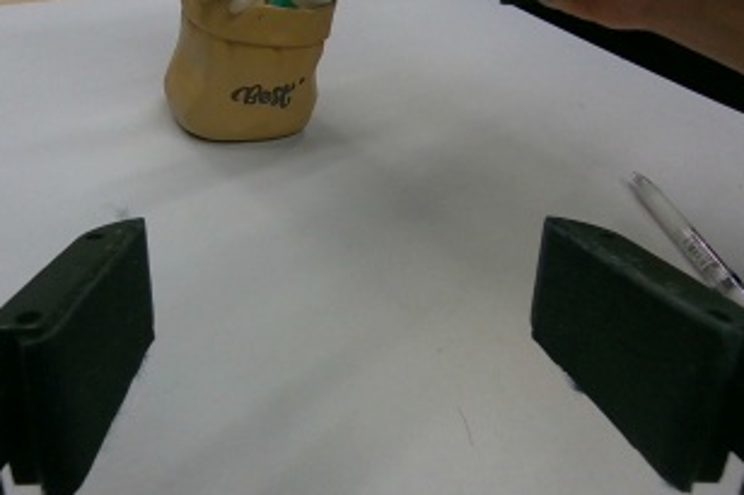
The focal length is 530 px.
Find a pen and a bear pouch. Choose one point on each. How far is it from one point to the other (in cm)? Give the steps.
Pen: pixel (716, 274), depth ≈ 26.6 cm
Bear pouch: pixel (240, 80), depth ≈ 25.5 cm
Offset in the image plane ≈ 26.1 cm
Depth offset = 26.6 − 25.5 = 1.1 cm
Distance = √(offset in the image plane² + depth offset²) = √(26.1² + 1.1²) = 26.1 cm
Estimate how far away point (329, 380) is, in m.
0.186
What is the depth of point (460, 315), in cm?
22.2
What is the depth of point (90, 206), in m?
0.228
